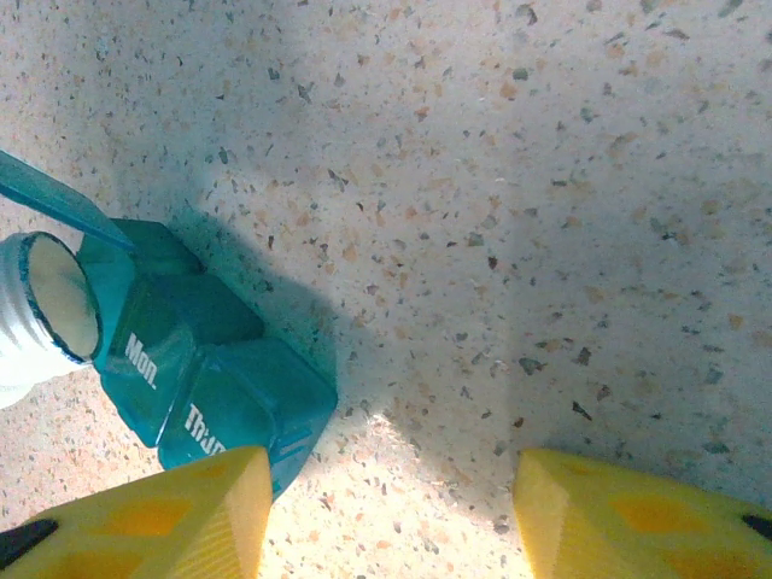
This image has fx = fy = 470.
<question>how should the end effector move to reach the box at <206, 363>, relative to itself</question>
<answer>0.043 meters to the left, 0.011 meters up, 0.021 meters forward.</answer>
